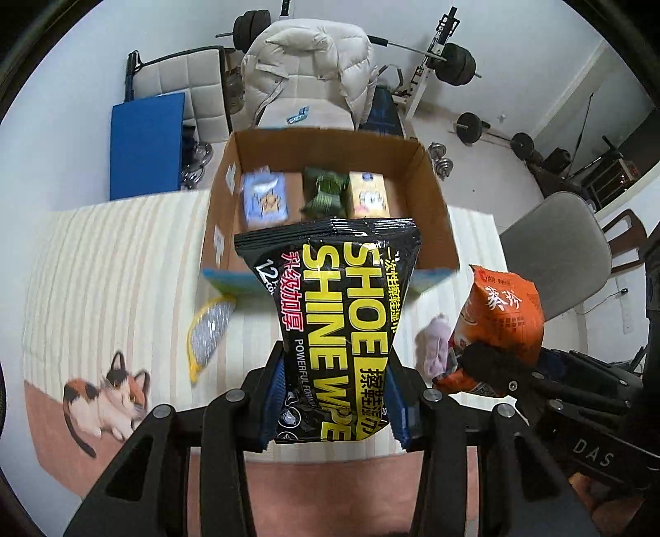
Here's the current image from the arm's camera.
Which sits further from the lens, the white puffy jacket at (309, 66) or the striped cloth at (116, 264)?
The white puffy jacket.
i need the depth for the blue mat at (147, 145)
Use cm.
About 58.5 cm.
Of pixel (273, 424) and the open cardboard box at (437, 207), which one is farther from the camera?
The open cardboard box at (437, 207).
Checking: how far is the silver-and-yellow pouch at (208, 331) from my camera right now (cm)?
About 31.2 cm.
Determine whether pixel (523, 158) is located at a distance greater than 100 cm from the camera. (yes/no)
Yes.
Which object lies further away from the lens, pixel (337, 398) or pixel (384, 111)?
Pixel (384, 111).
For this image, is pixel (133, 348) less than 70 cm away from the camera? (yes/no)
Yes.
